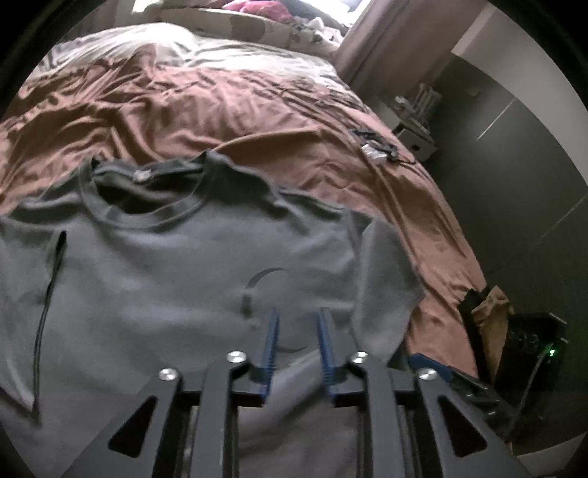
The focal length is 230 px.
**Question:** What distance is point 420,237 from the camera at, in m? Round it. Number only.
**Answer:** 0.41

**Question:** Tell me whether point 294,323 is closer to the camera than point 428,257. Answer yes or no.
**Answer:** Yes.

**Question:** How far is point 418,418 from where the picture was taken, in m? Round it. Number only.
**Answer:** 0.05

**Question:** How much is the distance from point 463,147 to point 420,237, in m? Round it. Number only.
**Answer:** 1.26

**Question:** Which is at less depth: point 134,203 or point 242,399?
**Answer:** point 242,399

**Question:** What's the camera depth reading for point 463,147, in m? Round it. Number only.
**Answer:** 1.06

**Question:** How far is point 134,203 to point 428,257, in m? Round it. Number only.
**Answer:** 0.49

